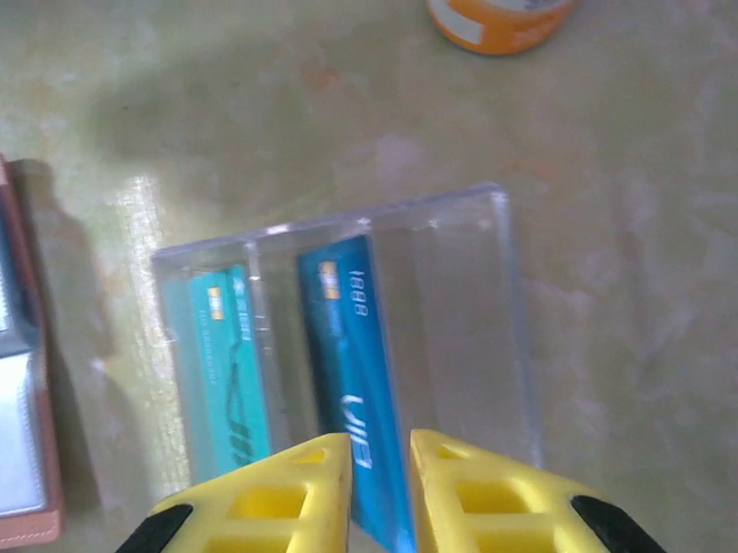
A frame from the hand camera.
<question>With pixel columns counted from the left edge, is the centre column minus the teal credit card at <224, 402>'s column negative or positive?</question>
<answer>positive</answer>
<question>In a right-to-left scan of the image, is the teal credit card at <224, 402> met after or before the midpoint?</question>
<answer>after</answer>
